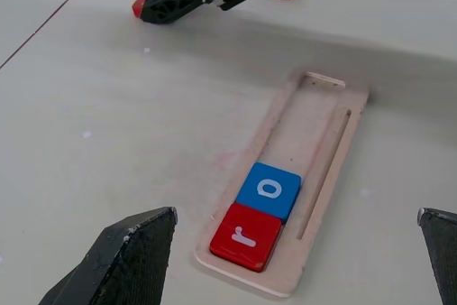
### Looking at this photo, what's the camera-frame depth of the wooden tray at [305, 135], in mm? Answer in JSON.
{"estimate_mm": 246}

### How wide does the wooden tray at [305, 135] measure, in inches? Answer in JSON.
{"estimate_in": 2.5}

